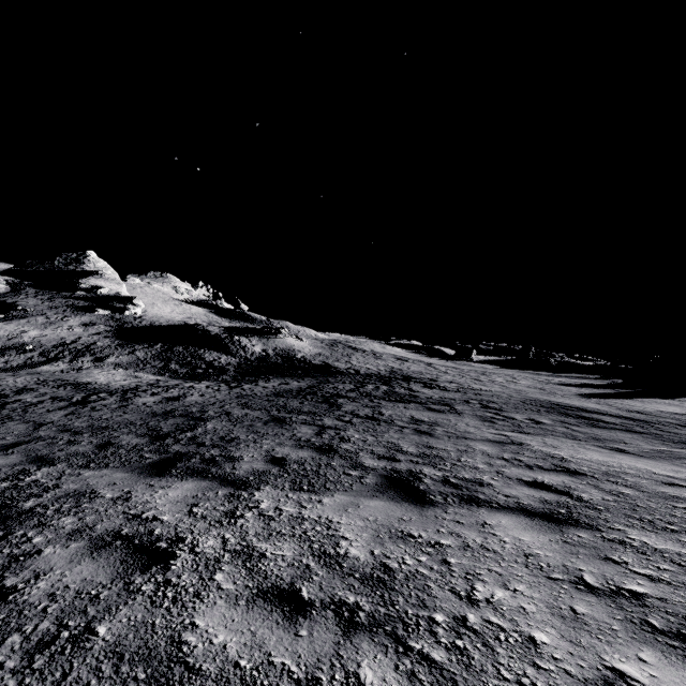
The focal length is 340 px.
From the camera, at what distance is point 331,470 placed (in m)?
5.58

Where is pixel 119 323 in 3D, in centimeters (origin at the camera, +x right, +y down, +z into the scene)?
(-3016, -268, 4628)

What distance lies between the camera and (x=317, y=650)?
1821 mm

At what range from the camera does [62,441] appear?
306 inches

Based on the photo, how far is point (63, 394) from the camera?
14.6 meters

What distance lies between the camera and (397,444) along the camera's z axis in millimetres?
7359

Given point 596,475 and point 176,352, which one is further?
point 176,352

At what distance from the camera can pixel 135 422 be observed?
31.9 ft

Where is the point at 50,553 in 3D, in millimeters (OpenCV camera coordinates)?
(-2500, 1803, 2936)

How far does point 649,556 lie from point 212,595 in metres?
3.51

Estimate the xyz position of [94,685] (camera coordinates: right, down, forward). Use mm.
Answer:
(-1171, 1617, 1619)

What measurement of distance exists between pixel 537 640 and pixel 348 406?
36.3ft

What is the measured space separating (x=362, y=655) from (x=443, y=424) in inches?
345

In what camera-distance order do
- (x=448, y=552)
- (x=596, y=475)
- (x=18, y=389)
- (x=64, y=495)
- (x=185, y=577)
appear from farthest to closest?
(x=18, y=389)
(x=596, y=475)
(x=64, y=495)
(x=448, y=552)
(x=185, y=577)

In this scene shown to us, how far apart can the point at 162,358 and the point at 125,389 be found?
616 inches

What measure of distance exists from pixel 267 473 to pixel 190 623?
3.53 metres

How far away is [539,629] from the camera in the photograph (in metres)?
1.99

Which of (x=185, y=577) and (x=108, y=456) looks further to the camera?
(x=108, y=456)

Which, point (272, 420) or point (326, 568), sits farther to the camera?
point (272, 420)

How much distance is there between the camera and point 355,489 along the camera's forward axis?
476 cm

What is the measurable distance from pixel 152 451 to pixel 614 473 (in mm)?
8314

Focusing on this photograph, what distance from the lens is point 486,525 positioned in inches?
140

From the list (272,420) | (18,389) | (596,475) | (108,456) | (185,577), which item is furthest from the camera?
(18,389)
